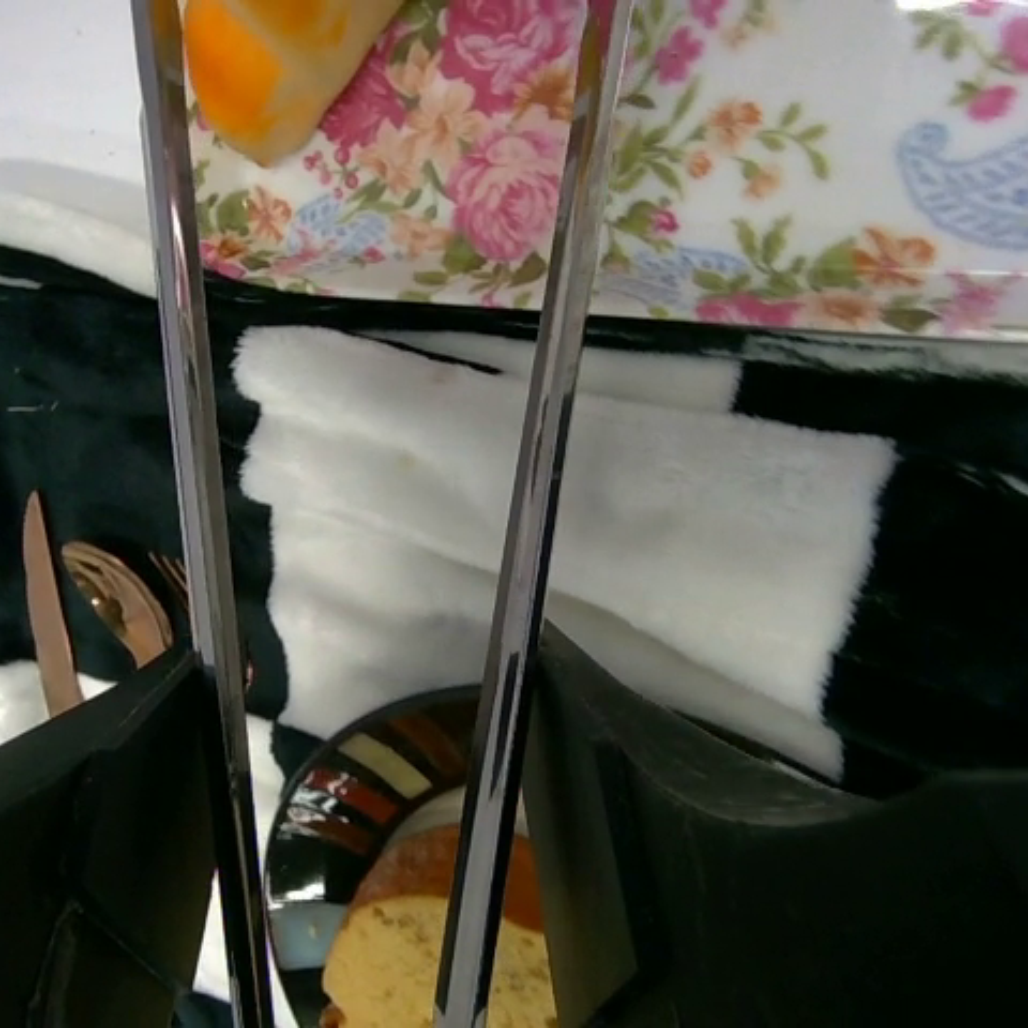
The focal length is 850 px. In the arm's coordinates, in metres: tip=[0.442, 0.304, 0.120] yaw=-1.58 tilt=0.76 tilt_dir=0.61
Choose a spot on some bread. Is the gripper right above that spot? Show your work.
Bread: pixel (386, 951)
Spot straight below the gripper: (502, 543)
Gap right in the image ≈ -0.030 m
Gap up in the image ≈ -0.122 m
Image right, in the arm's axes = (cos(yaw), sin(yaw)) = (cos(-1.58), sin(-1.58)) = (-0.009, -1.000)
Image up, in the arm's axes = (-sin(yaw), cos(yaw)) = (1.000, -0.009)
Move = gap right * image right + gap up * image up = -0.030 * (-0.009, -1.000) + (-0.122) * (1.000, -0.009) = (-0.122, 0.031) m
Goal = tip + move = (0.442, 0.304) + (-0.122, 0.031) = (0.320, 0.335) m
Length of the move = sqrt((-0.122)^2 + 0.031^2) = 0.126 m
Lined up (within 0.02 m)? 0.126 >= 0.02, so no
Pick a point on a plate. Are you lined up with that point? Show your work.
Plate: pixel (842, 165)
Spot straight below the gripper: (502, 543)
Gap right in the image ≈ 0.061 m
Gap up in the image ≈ 0.080 m
Image right, in the arm's axes = (cos(yaw), sin(yaw)) = (cos(-1.58), sin(-1.58)) = (-0.009, -1.000)
Image up, in the arm's axes = (-sin(yaw), cos(yaw)) = (1.000, -0.009)
Move = gap right * image right + gap up * image up = 0.061 * (-0.009, -1.000) + 0.080 * (1.000, -0.009) = (0.079, -0.062) m
Goal = tip + move = (0.442, 0.304) + (0.079, -0.062) = (0.521, 0.242) m
Length of the move = sqrt(0.079^2 + (-0.062)^2) = 0.100 m
Lined up (within 0.02 m)? 0.100 >= 0.02, so no
